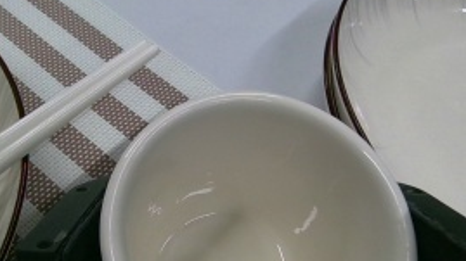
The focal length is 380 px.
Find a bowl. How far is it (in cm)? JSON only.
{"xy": [258, 246], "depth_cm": 11.6}
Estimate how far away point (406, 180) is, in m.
0.152
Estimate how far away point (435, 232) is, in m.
0.074
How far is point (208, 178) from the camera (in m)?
0.105
